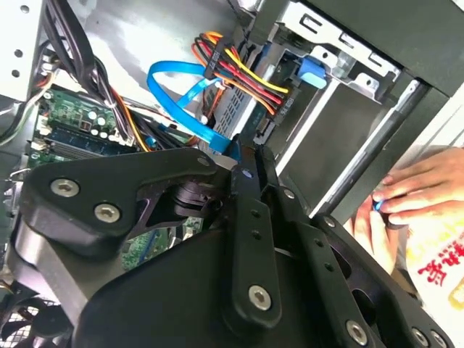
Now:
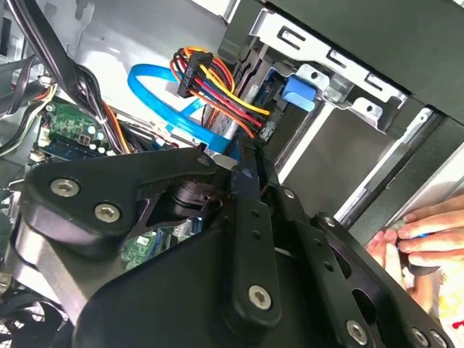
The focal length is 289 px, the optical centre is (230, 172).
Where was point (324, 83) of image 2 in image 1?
[332, 61]
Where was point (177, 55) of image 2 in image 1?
[199, 39]
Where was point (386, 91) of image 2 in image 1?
[385, 67]
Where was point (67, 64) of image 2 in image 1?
[88, 51]
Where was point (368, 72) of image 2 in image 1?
[371, 51]
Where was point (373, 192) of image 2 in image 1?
[371, 154]
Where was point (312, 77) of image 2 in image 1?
[323, 56]
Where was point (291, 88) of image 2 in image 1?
[307, 68]
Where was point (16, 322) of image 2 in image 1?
[29, 309]
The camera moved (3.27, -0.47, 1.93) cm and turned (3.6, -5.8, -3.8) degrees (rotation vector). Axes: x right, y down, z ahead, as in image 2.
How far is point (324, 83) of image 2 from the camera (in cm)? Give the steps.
Same point in image 1: (332, 61)
Lens distortion: small
With the camera's turn undone = (332, 61) rotated by (-3.6, 5.8, 3.8) degrees = (370, 85)
Shift in x = 370 − 324 = 46 px
Pixels from centre = 370 − 230 = 140 px
Depth = (focal length × move right − pixels from centre × move ahead) / shift = (289 × 3.27 − 140 × 1.93) / 46 = (945.03 − 270.2) / 46 = 674.83 / 46 = 14.7 cm
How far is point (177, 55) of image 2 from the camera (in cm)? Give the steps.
Same point in image 1: (199, 39)
Lens distortion: small
With the camera's turn undone = (199, 39) rotated by (-3.6, 5.8, 3.8) degrees = (237, 60)
Shift in x = 237 − 177 = 60 px
Pixels from centre = 237 − 230 = 7 px
Depth = (focal length × move right − pixels from centre × move ahead) / shift = (289 × 3.27 − 7 × 1.93) / 60 = (945.03 − 13.51) / 60 = 931.52 / 60 = 15.5 cm
